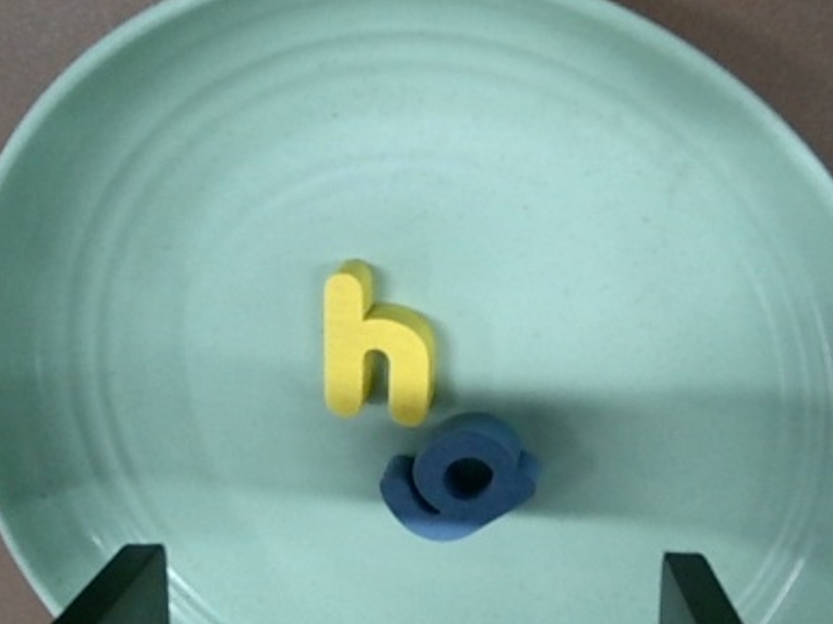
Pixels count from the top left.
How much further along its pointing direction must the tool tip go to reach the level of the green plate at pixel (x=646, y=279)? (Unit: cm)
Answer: 1.3 cm.
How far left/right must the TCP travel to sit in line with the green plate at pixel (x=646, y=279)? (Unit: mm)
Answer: Right by 47 mm.
